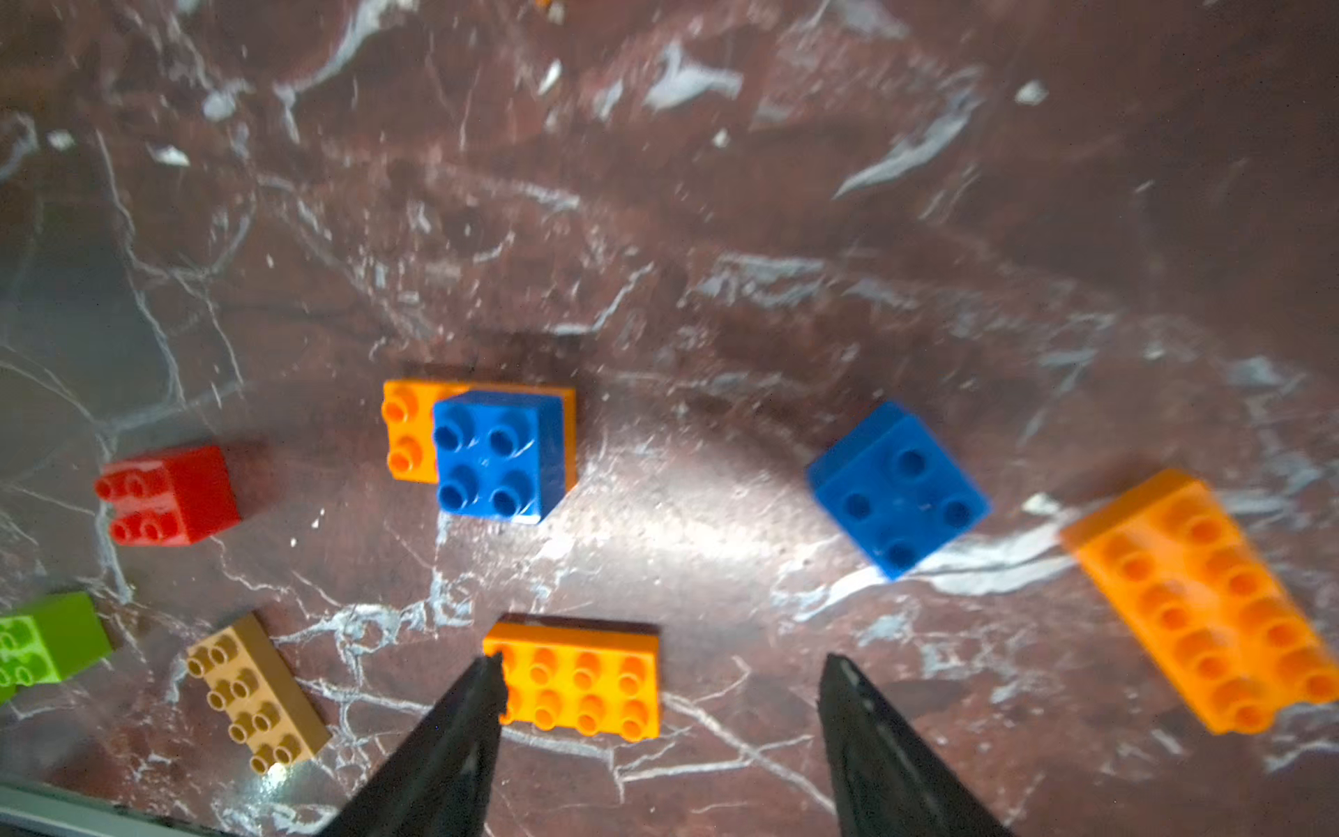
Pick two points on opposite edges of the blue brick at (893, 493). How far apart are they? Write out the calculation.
Actual size ~ 3.0 cm
Opposite edges: (848, 533), (944, 450)
Size in the image = sqrt((944 - 848)**2 + (533 - 450)**2) = 127 px
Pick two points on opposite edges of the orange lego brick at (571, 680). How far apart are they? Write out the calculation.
Actual size ~ 3.4 cm
Opposite edges: (568, 727), (576, 628)
Size in the image = sqrt((576 - 568)**2 + (727 - 628)**2) = 99 px
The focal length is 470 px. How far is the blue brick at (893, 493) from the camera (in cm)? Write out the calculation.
Depth = focal length * actual size / size in the image = 470 * 3.0 / 127 = 11.1 cm
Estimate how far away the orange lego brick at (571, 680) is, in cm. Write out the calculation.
Depth = focal length * actual size / size in the image = 470 * 3.4 / 99 = 16.1 cm
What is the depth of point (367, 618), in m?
0.193
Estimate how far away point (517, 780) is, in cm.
19.6
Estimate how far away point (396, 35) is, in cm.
14.1
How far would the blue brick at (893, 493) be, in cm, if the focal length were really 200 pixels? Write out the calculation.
Depth = focal length * actual size / size in the image = 200 * 3.0 / 127 = 4.7 cm
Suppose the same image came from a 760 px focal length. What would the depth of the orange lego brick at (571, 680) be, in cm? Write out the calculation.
Depth = focal length * actual size / size in the image = 760 * 3.4 / 99 = 26.1 cm
